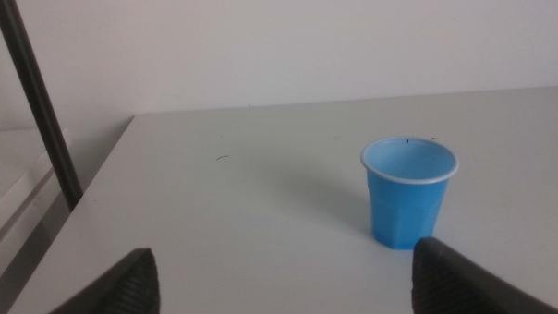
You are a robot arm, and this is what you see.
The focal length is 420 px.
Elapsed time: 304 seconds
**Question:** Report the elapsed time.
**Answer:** The elapsed time is 304 seconds.

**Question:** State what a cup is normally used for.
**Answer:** A cup is normally used for holding drinks.

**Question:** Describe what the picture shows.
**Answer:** A blue cup stands on a plain grey tabletop in front of a pale wall, with a dark post at the left and two dark gripper fingers at the bottom edge.

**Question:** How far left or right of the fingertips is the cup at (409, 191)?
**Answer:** Right 0.099 meters.

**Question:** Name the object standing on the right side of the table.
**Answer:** It is a blue cup.

